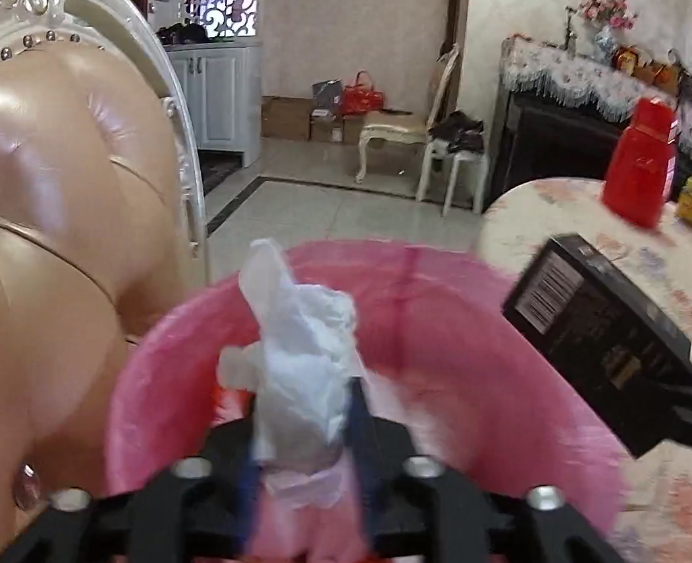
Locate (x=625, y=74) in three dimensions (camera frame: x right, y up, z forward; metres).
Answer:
(1.821, 1.319, 1.894)

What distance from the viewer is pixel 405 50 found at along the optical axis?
136.61 inches

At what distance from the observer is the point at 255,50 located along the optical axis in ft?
8.83

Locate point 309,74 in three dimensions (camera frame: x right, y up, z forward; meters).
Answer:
(-0.330, 2.100, 3.752)

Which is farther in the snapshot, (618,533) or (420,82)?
(420,82)

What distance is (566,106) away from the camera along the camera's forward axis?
2.08 m

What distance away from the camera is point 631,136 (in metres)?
0.58

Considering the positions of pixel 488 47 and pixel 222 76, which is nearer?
pixel 488 47

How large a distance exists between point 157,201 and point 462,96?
2652mm

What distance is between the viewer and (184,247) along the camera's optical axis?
354 millimetres

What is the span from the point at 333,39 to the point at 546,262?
4.15 meters

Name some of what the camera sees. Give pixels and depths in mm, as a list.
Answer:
- pink-lined bin (179, 333): 206 mm

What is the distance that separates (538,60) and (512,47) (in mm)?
175

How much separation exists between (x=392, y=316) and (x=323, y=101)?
3926 mm

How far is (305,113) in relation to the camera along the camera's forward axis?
3763 millimetres

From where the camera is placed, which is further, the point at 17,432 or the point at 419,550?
the point at 17,432

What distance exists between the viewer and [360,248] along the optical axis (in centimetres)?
26.8

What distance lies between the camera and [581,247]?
138 mm
